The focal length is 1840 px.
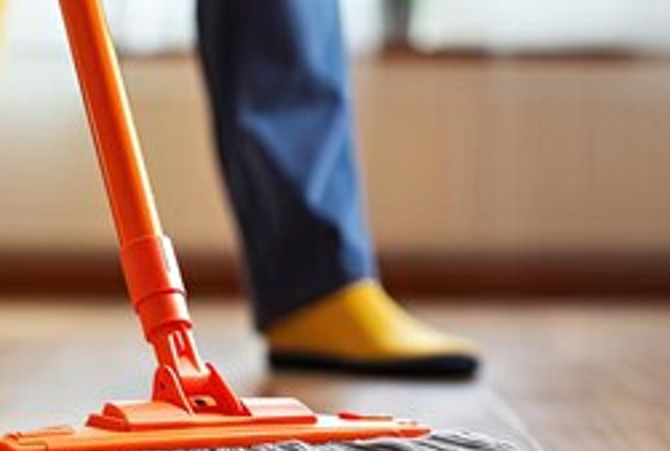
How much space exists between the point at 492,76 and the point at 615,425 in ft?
6.87

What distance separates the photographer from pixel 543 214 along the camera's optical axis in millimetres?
3283

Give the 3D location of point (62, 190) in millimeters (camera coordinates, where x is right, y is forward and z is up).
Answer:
(-481, 3248, 61)

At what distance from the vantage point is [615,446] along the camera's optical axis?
1.09m

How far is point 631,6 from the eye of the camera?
10.6ft

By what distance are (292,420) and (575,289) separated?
249cm

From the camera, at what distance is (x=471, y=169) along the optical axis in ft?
10.7

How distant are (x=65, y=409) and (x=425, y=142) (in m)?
2.04

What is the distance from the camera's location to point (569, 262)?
3310mm

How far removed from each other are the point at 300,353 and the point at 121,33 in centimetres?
168

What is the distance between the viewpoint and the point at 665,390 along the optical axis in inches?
58.4

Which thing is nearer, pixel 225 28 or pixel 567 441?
pixel 567 441

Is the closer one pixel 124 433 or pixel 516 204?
pixel 124 433

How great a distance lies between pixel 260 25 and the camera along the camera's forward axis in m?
1.51

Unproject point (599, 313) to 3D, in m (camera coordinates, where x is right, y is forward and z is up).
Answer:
(0.41, 2.82, -0.14)

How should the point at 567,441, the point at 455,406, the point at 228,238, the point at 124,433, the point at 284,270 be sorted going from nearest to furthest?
the point at 124,433
the point at 567,441
the point at 455,406
the point at 284,270
the point at 228,238

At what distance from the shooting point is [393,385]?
1.47 m

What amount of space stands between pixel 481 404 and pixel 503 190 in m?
1.94

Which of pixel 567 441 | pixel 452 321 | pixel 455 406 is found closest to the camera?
pixel 567 441

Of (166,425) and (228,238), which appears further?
(228,238)

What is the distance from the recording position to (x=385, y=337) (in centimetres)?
153

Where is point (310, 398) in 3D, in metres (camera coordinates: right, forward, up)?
(-0.02, 1.34, -0.13)

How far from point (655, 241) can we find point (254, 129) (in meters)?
1.87
